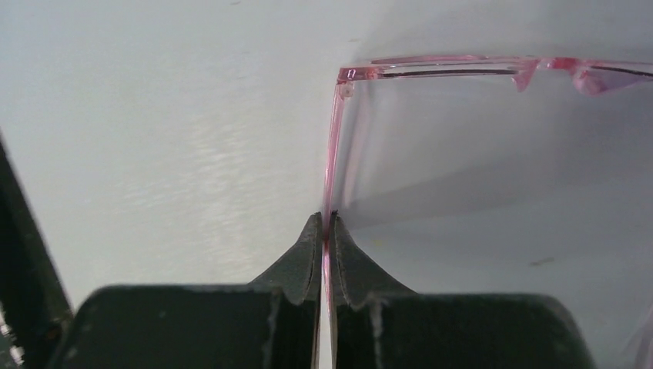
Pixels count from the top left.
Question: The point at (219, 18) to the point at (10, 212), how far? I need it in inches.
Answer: 5.9

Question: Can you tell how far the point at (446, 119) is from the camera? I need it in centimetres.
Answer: 13.9

